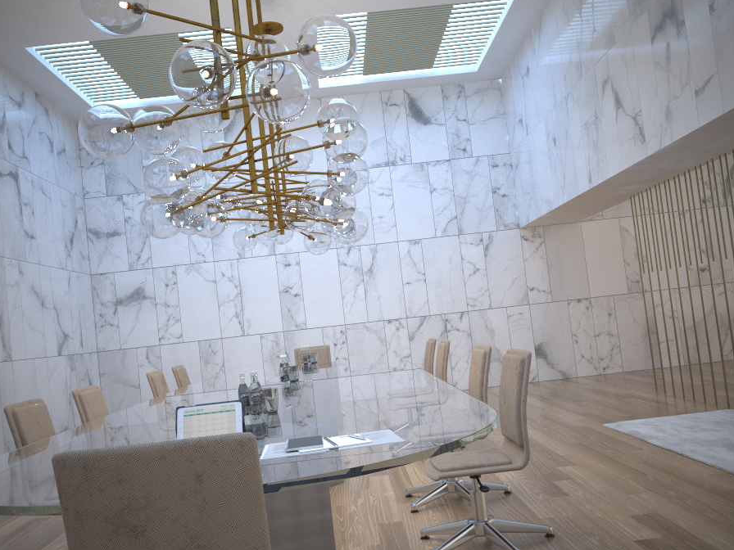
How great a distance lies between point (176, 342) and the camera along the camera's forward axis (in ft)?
38.1

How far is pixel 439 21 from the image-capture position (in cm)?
969

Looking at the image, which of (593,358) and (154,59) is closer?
(154,59)

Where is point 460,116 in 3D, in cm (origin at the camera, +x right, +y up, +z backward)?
(154, 260, -1201)

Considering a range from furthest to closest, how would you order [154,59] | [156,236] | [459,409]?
[154,59], [156,236], [459,409]

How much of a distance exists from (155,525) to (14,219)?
27.5 ft

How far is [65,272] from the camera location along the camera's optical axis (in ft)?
34.6

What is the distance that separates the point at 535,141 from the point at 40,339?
7.33 m

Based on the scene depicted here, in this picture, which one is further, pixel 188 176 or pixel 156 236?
pixel 156 236

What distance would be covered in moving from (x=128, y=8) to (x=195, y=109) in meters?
1.13

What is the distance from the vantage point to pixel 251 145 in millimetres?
4726

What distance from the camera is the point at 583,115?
8488 mm

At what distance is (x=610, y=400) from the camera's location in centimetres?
871

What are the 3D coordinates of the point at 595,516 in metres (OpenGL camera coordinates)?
(1.29, -1.37, -4.11)

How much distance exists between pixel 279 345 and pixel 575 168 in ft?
17.6

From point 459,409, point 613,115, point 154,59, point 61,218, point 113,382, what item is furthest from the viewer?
point 113,382

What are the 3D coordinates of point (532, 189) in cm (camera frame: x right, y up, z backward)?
(247, 128, -1095)

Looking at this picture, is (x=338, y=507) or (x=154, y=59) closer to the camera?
(x=338, y=507)

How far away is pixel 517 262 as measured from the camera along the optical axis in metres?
11.9

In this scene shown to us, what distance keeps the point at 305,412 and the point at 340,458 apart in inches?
51.8

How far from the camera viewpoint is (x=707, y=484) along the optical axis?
15.0ft

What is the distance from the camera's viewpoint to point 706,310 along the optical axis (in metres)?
11.9

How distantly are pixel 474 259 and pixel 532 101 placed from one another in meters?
2.70
